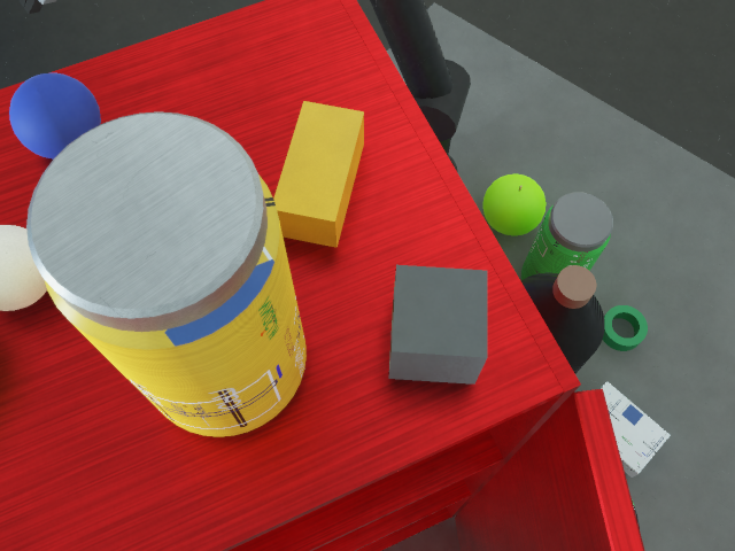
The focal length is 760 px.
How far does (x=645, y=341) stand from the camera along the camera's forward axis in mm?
894

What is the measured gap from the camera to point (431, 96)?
782 mm

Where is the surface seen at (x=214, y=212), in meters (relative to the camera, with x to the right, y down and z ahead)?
(-0.044, -0.018, 0.220)

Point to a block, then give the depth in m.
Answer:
[319,173], 0.365 m

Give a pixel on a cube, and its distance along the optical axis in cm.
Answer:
[439,324], 32.1 cm

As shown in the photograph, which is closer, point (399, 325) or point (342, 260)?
point (399, 325)

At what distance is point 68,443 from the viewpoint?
33.9 cm

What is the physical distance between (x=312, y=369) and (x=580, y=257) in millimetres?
506

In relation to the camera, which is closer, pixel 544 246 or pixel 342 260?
pixel 342 260

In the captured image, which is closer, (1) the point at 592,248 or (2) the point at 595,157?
(1) the point at 592,248

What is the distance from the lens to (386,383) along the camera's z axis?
35.1 cm

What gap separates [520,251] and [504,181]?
0.093 metres

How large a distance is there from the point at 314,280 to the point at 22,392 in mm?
144

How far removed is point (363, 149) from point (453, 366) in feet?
0.444

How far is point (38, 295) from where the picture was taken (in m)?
0.351

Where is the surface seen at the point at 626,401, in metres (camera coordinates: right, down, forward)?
(0.286, 0.139, 0.840)

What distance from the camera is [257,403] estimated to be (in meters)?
0.308

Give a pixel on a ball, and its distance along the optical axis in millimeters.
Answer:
[52, 113], 365 millimeters

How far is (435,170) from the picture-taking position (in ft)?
1.306

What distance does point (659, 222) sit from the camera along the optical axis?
0.959 metres

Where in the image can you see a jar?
(173, 268)
